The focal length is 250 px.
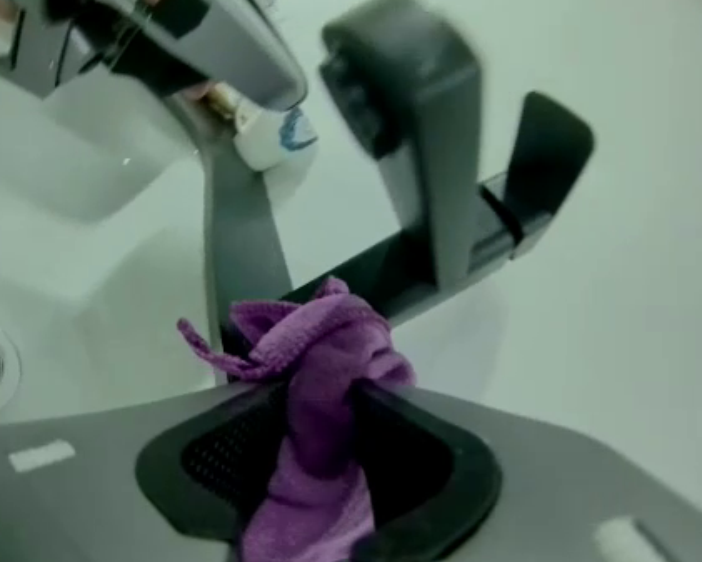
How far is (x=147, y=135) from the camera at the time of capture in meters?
0.177

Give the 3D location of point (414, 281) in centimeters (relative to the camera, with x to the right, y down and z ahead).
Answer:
(3.1, 0.0, 12.2)

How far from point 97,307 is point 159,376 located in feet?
0.274

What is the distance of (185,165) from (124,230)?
0.084 meters

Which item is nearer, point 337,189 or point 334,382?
point 334,382

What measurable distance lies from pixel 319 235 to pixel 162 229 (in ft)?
0.487

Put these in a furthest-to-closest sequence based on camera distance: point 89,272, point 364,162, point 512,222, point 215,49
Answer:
point 364,162 > point 89,272 > point 512,222 > point 215,49

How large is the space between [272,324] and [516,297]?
0.544ft

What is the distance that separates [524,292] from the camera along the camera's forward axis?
0.168 meters

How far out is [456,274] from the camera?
107 mm

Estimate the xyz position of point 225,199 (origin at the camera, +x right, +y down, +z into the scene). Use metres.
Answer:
(-0.108, -0.070, 0.194)

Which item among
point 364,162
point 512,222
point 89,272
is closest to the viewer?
point 512,222

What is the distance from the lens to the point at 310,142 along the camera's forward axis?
0.939 ft

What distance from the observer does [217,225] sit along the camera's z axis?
167 mm

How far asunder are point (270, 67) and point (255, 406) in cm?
13.8

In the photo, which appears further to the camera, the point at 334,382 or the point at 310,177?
the point at 310,177

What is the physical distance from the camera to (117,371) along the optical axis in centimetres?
13.8

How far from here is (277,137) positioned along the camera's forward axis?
10.19 inches

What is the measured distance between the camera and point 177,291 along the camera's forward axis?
0.506 ft

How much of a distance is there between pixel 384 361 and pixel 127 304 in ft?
0.636

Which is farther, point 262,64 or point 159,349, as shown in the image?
point 159,349

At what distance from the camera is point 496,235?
11.6 centimetres

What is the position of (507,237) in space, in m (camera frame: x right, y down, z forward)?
(0.078, -0.020, 0.115)
